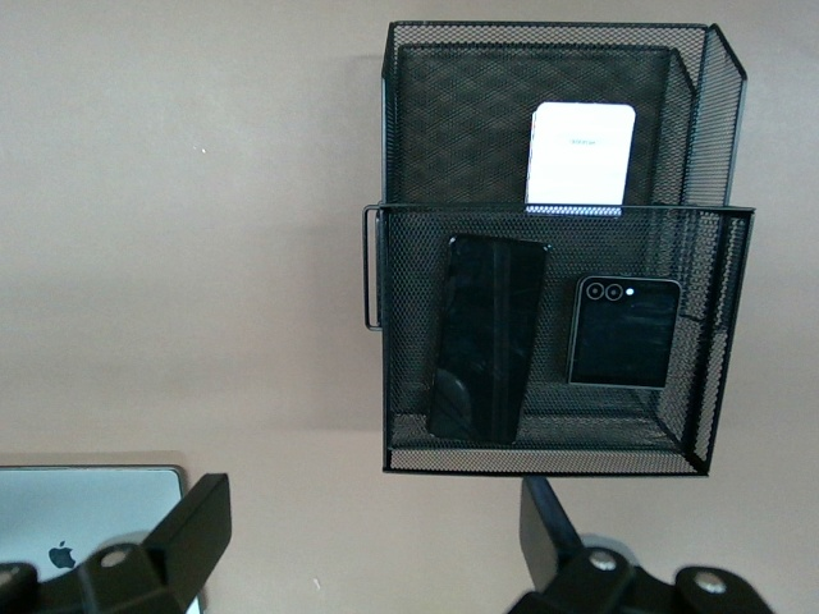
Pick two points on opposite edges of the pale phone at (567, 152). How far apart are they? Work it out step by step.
Physical size ~ 7.7 cm
Edge pixels: (529, 151), (629, 156)
Size in pixels = sqrt((629 - 529)**2 + (156 - 151)**2) = 100 px
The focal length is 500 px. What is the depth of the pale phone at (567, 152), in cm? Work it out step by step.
Distance from the camera = focal length * physical size / size in pixels = 500 * 7.7 / 100 = 38.5 cm
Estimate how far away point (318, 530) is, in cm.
56.6
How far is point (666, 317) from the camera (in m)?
0.348
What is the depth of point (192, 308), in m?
0.505
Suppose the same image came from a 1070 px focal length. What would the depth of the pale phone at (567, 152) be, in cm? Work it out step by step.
Distance from the camera = focal length * physical size / size in pixels = 1070 * 7.7 / 100 = 82.4 cm
